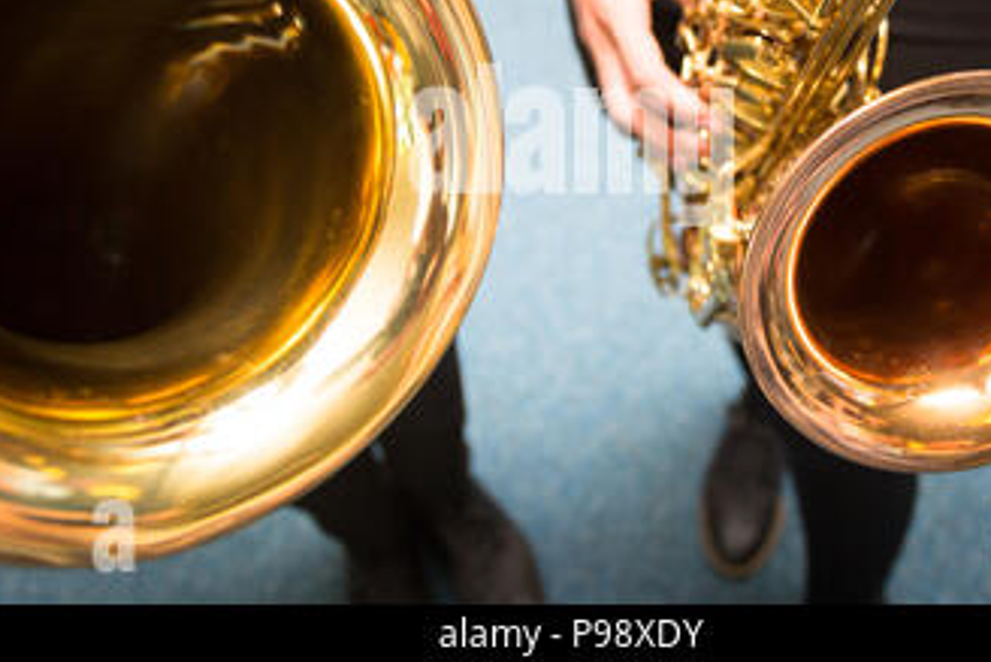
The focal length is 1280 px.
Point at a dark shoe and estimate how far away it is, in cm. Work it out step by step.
Position in the image: (741, 494)
Edge pixels: (735, 575), (744, 400)
Size in pixels = √((744 − 735)² + (575 − 400)²) = 175 px
Physical size ≈ 20.0 cm
Distance from the camera = focal length × physical size ÷ size in pixels = 1280 × 20.0 ÷ 175 = 146.3 cm
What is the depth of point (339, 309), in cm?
87.8
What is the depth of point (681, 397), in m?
1.612
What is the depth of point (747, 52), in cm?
100.4
